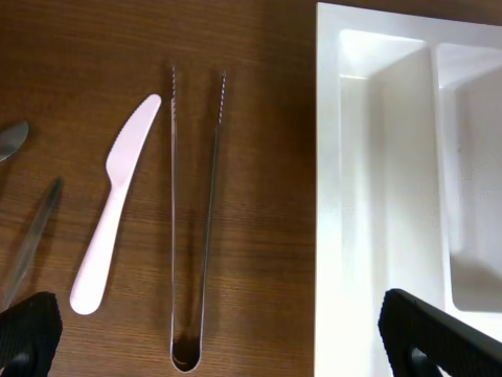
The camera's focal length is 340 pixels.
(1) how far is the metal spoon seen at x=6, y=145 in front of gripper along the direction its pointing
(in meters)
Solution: 0.172 m
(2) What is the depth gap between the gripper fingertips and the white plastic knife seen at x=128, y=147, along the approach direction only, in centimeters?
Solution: 18.0 cm
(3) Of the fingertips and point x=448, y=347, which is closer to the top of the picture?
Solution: the fingertips
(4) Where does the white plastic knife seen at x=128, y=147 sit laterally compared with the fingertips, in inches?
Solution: 2.9 in left
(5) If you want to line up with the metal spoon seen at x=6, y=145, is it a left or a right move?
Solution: left
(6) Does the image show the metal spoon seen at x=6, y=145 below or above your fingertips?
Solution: above
